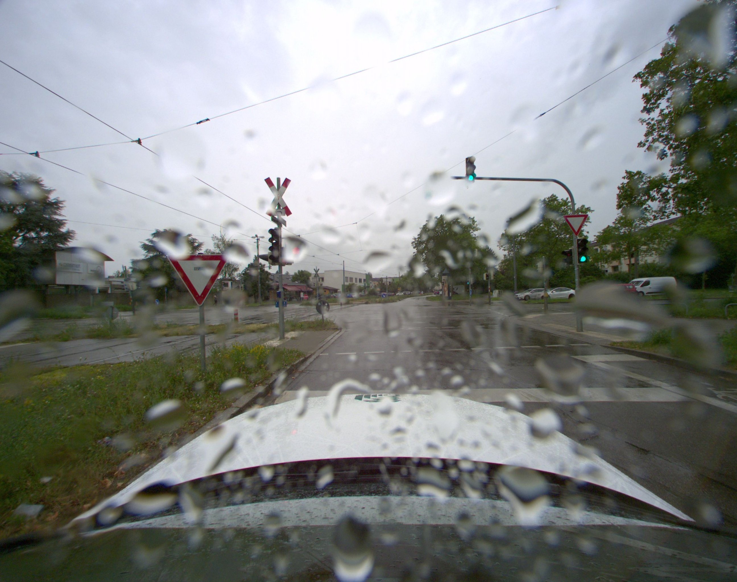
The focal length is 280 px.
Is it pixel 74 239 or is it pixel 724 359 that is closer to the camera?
pixel 724 359

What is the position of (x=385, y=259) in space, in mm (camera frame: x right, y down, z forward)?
(1597, -3875, 36078)

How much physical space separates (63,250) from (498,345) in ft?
191

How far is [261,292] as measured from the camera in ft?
171

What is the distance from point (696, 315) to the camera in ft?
34.2

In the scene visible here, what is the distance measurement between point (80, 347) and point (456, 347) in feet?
37.6

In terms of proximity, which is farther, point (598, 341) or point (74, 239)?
point (74, 239)

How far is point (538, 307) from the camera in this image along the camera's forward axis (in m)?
19.9

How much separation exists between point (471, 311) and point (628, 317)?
7915 millimetres

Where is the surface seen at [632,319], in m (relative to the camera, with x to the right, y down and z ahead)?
(10.38, 1.18, 11.04)

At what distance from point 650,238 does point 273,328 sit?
4875 centimetres

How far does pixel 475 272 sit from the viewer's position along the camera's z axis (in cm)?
5074

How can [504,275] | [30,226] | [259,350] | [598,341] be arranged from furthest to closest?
1. [504,275]
2. [30,226]
3. [598,341]
4. [259,350]

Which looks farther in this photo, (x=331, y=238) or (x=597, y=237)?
(x=597, y=237)

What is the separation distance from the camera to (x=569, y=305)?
68.2ft

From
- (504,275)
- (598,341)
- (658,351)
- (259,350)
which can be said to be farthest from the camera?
(504,275)

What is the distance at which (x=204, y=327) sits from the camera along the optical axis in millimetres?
12945

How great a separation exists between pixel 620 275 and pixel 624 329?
61.0 m

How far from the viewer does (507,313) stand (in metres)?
16.6

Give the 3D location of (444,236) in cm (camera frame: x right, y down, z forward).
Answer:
(1282, -937, 4970)

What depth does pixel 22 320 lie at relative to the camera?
2228cm

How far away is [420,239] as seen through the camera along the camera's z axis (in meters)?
52.0

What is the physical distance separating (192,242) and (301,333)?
7370 centimetres
